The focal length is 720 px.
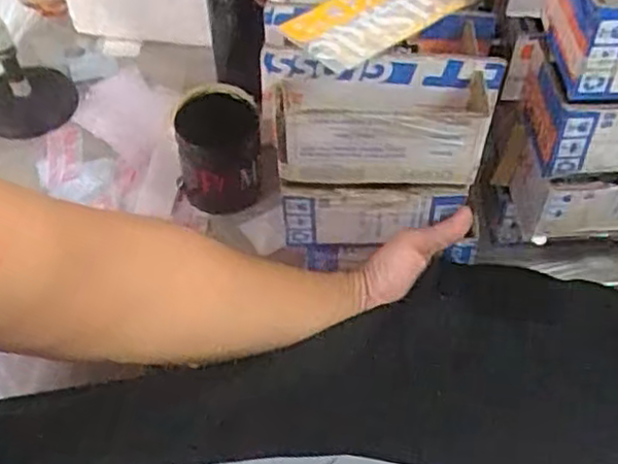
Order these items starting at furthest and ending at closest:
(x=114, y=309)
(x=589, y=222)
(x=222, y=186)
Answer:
(x=222, y=186), (x=589, y=222), (x=114, y=309)

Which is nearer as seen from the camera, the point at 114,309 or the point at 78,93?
the point at 114,309

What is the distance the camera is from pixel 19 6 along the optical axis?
1.006 metres

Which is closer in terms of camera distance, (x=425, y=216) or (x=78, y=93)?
(x=425, y=216)

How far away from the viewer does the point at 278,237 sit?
2.596 ft

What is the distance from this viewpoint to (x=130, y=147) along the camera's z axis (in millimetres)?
827

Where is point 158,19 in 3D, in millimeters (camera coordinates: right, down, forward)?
(-189, -268, 922)

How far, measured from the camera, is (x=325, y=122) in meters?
0.516

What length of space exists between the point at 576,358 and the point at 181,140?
1.371 feet

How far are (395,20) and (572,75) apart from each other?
0.484 ft

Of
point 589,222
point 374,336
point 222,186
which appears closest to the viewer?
point 374,336

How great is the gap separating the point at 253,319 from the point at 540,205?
0.270 metres

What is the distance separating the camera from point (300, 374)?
545 millimetres

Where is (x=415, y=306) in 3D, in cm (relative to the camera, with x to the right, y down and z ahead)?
(8.4, 5.9, 56.2)

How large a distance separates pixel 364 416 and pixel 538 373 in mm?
134

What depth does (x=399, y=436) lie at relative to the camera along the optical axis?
526 millimetres

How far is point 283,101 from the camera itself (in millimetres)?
510

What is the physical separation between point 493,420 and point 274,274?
7.63 inches

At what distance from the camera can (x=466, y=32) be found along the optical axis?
1.932ft

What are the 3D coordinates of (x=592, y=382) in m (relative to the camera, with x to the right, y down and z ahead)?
(0.207, 0.110, 0.510)

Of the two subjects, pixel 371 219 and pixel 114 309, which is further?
pixel 371 219

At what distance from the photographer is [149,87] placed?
885 mm

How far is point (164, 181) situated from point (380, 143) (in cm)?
33.4
